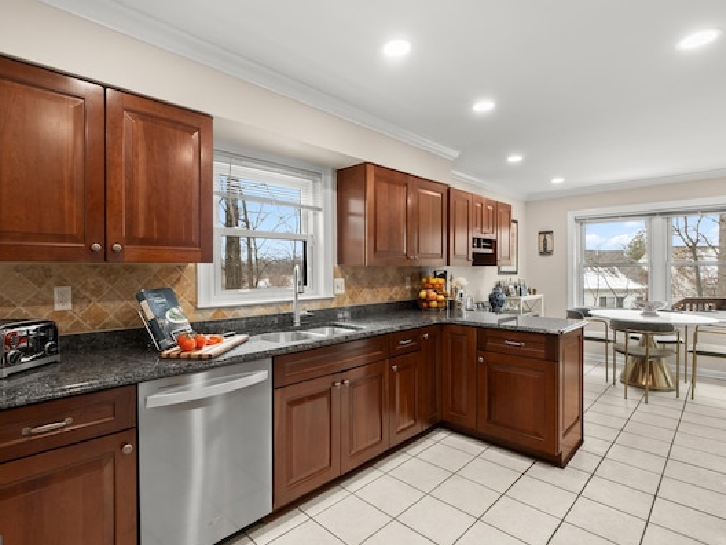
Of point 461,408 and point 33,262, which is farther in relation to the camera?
point 461,408

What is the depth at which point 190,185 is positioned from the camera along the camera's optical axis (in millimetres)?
1987

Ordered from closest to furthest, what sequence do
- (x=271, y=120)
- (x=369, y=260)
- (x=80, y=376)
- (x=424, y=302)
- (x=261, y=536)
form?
(x=80, y=376)
(x=261, y=536)
(x=271, y=120)
(x=369, y=260)
(x=424, y=302)

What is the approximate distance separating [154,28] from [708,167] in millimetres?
5628

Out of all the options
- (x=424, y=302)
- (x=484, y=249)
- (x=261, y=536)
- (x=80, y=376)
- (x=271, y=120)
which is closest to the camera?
(x=80, y=376)

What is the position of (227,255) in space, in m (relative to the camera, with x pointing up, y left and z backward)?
(0.12, 0.92, -2.60)

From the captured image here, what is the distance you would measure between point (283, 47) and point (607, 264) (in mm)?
5309

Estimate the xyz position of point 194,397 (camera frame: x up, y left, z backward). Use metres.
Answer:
(-0.53, 0.72, -1.64)

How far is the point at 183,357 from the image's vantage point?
1734 mm

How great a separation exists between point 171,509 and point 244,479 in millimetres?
346

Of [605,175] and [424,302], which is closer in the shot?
[424,302]

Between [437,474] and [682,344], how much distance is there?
13.5 feet

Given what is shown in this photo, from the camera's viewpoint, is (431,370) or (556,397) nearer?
(556,397)

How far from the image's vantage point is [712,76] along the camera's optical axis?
246 centimetres

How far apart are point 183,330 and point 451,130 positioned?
2.65m

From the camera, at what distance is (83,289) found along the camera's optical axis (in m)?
1.92

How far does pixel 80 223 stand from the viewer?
165 centimetres

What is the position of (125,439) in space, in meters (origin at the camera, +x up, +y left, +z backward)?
(-0.65, 0.93, -1.48)

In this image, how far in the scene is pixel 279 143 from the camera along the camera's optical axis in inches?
102

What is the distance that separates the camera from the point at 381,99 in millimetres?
2743

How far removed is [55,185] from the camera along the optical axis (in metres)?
1.59

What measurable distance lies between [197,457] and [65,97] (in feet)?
5.44

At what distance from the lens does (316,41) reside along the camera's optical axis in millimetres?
2054
